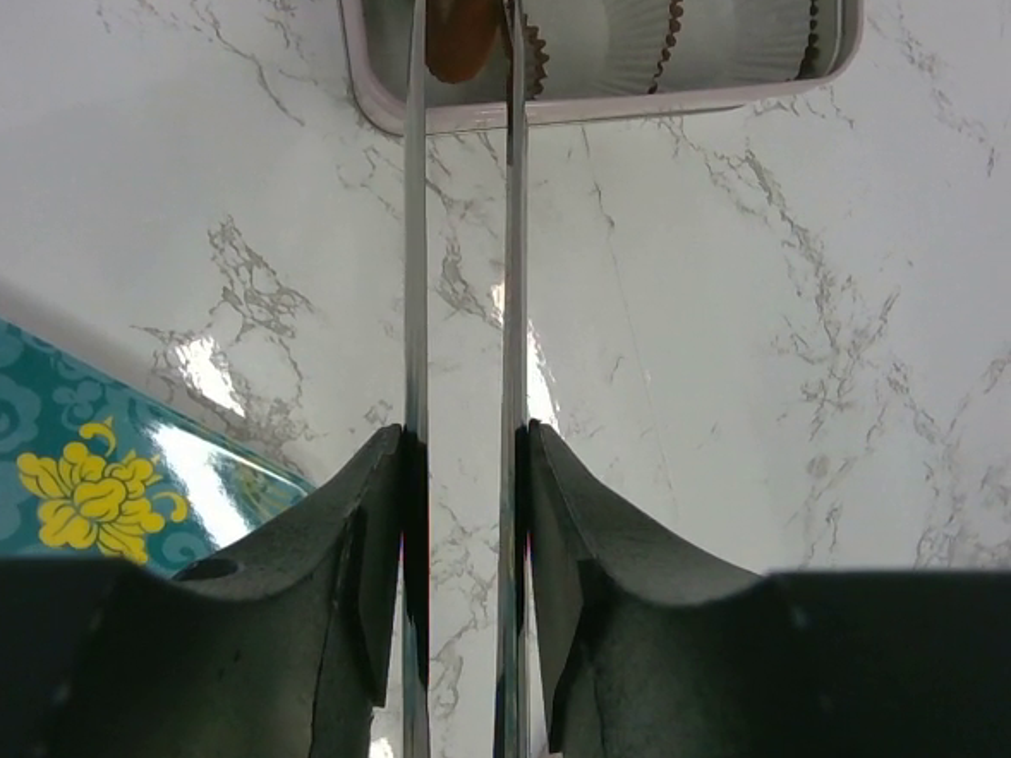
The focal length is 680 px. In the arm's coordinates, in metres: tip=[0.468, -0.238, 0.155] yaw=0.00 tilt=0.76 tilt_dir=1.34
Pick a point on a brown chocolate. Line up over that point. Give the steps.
Brown chocolate: at (462, 21)
Spot straight below the gripper: (398, 354)
Offset right in the picture ≈ 0.015 m
Offset up in the picture ≈ 0.111 m
Picture right, in the arm's axes = (cos(yaw), sin(yaw)) = (cos(0.00), sin(0.00)) = (1.000, 0.000)
Picture up, in the arm's axes = (-sin(yaw), cos(yaw)) = (0.000, 1.000)
Move = offset right * picture right + offset up * picture up = 0.015 * (1.000, 0.000) + 0.111 * (0.000, 1.000) = (0.015, 0.111) m
Target = tip + move = (0.468, -0.238) + (0.015, 0.111) = (0.483, -0.127) m
Length of the move = sqrt(0.015^2 + 0.111^2) = 0.112 m
Lined up before moving (within 0.02 m)? 0.112 >= 0.02, so no
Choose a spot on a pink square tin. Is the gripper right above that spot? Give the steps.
Pink square tin: at (599, 110)
Spot straight below the gripper: (398, 354)
Offset right in the picture ≈ 0.071 m
Offset up in the picture ≈ 0.093 m
Picture right, in the arm's axes = (cos(yaw), sin(yaw)) = (cos(0.00), sin(0.00)) = (1.000, 0.000)
Picture up, in the arm's axes = (-sin(yaw), cos(yaw)) = (0.000, 1.000)
Move = offset right * picture right + offset up * picture up = 0.071 * (1.000, 0.000) + 0.093 * (0.000, 1.000) = (0.071, 0.093) m
Target = tip + move = (0.468, -0.238) + (0.071, 0.093) = (0.539, -0.145) m
Length of the move = sqrt(0.071^2 + 0.093^2) = 0.117 m
Lined up (within 0.02 m)? 0.117 >= 0.02, so no
